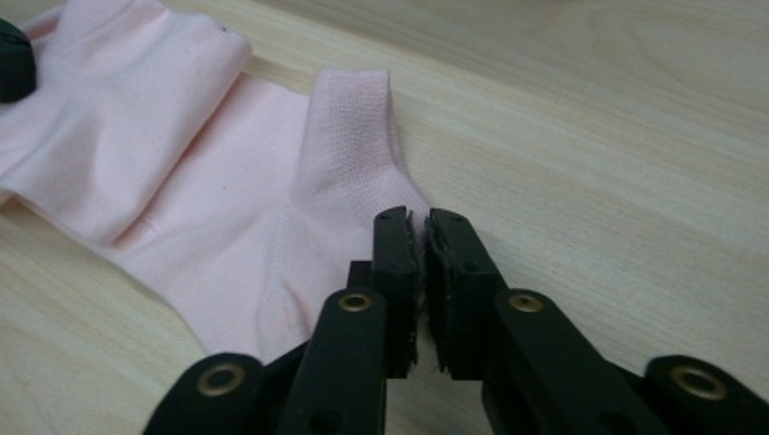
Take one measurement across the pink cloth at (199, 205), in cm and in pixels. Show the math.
True size ≈ 8.7 cm
Edge pixels: (169, 302), (248, 47)
Apparent size = √((248 - 169)² + (302 - 47)²) = 267 px
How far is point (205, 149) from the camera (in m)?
0.12
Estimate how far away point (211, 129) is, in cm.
13.5
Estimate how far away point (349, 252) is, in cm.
9.6
